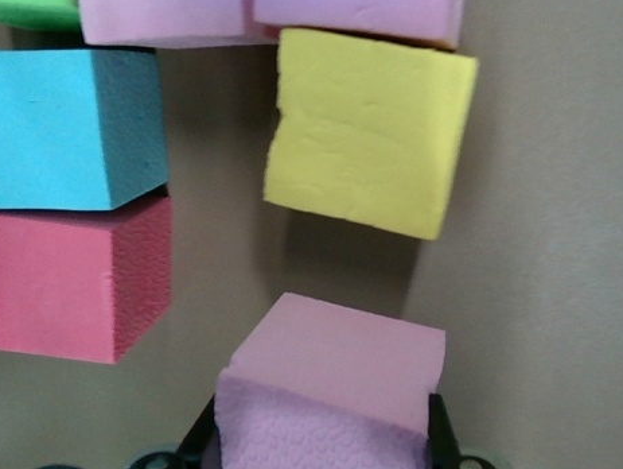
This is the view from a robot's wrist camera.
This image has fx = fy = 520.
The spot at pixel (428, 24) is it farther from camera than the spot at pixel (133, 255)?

no

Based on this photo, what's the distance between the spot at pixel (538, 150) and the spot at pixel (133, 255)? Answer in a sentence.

It's about 17.5 centimeters.

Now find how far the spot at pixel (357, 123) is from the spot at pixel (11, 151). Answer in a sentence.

My estimate is 13.0 centimeters.

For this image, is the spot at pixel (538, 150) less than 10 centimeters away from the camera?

no

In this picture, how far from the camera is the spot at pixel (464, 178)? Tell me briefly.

Maybe 21.6 centimeters.

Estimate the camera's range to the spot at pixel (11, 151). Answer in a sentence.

That's 20.2 centimeters.

